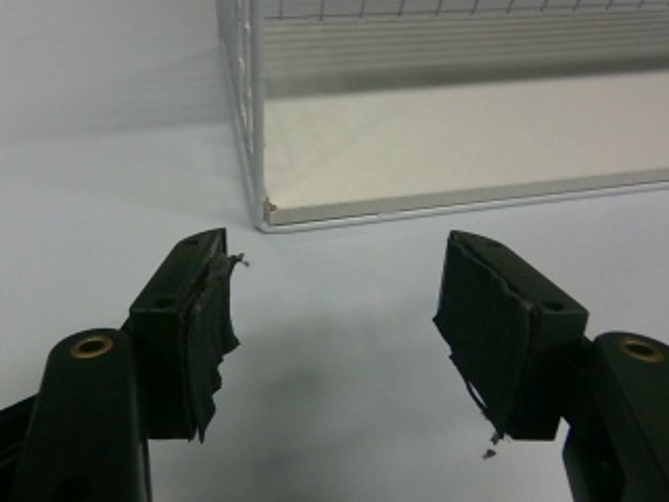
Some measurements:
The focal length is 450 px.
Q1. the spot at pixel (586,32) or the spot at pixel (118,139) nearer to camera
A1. The spot at pixel (118,139)

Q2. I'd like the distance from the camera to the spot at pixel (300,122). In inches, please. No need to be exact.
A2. 8 in

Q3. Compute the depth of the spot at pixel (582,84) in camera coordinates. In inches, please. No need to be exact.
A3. 10 in

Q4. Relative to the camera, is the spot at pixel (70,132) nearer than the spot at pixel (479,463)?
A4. No

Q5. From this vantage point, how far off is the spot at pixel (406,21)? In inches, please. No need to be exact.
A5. 11 in

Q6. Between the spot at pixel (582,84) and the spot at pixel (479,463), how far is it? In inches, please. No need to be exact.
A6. 8 in

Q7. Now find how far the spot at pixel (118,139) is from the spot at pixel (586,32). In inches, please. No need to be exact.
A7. 11 in

